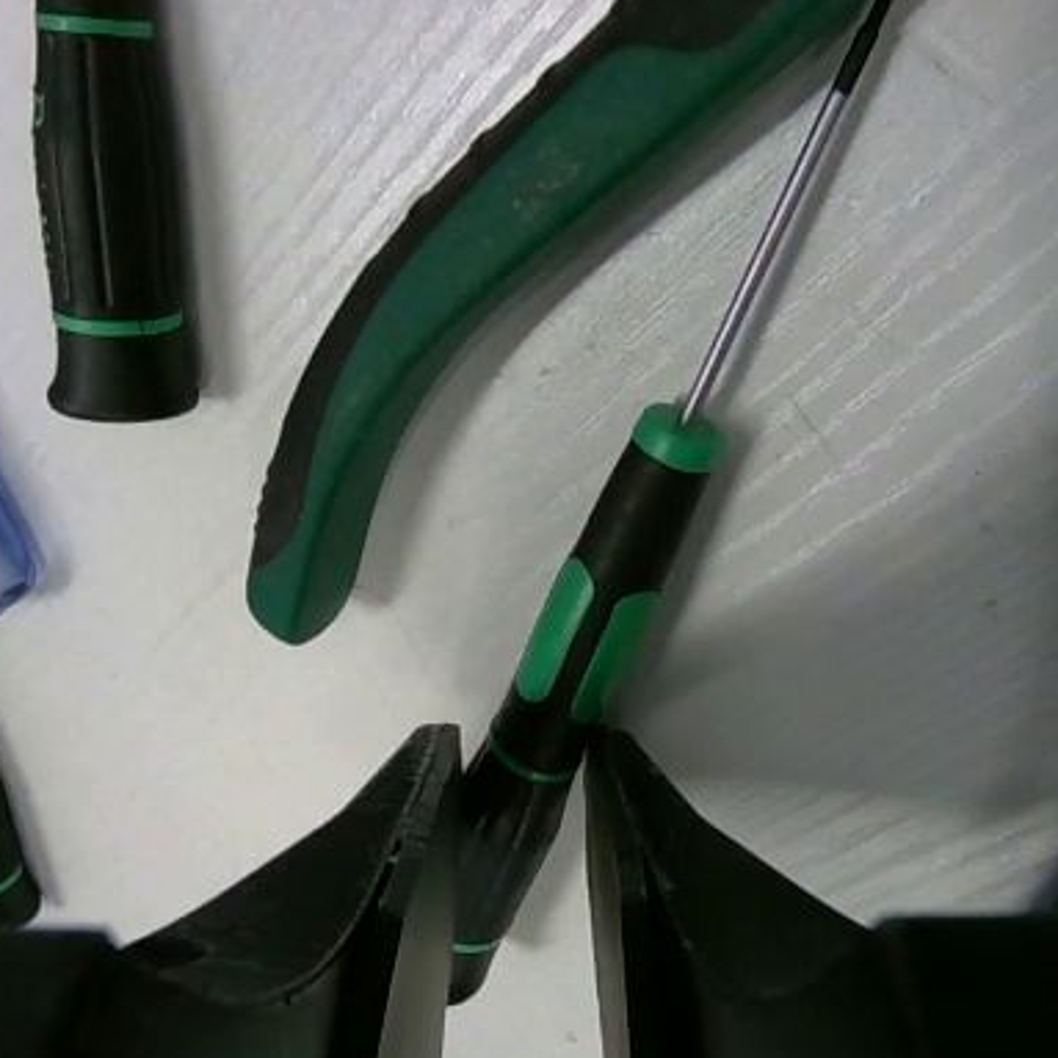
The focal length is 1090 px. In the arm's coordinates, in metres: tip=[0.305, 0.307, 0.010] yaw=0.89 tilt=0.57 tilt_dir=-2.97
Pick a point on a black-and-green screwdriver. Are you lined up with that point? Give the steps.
Black-and-green screwdriver: at (592, 628)
Where the gripper would land: (523, 755)
Error right in the picture ≈ 0.012 m
Error up in the picture ≈ 0.025 m
Picture right, in the arm's axes = (cos(yaw), sin(yaw)) = (cos(0.89), sin(0.89)) = (0.629, 0.777)
Picture up, in the arm's axes = (-sin(yaw), cos(yaw)) = (-0.777, 0.629)
Move = error right × picture right + error up × picture up = 0.012 × (0.629, 0.777) + 0.025 × (-0.777, 0.629) = (-0.012, 0.025) m
Goal = tip + move = (0.305, 0.307) + (-0.012, 0.025) = (0.293, 0.332) m
Distance to move = √((-0.012)² + 0.025²) = 0.028 m
Lined up (within 0.02 m)? 0.028 ≥ 0.02, so no
